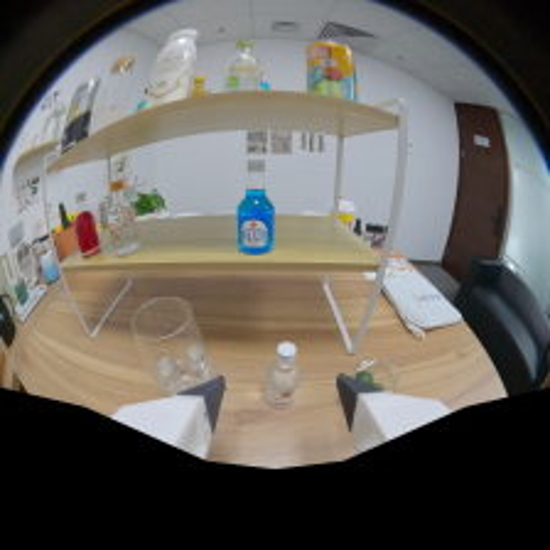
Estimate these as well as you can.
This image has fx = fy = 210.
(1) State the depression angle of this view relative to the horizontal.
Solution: 30 deg
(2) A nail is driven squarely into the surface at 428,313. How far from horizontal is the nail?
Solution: 88 deg
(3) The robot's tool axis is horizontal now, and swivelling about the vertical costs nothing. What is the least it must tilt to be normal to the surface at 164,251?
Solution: 89 deg
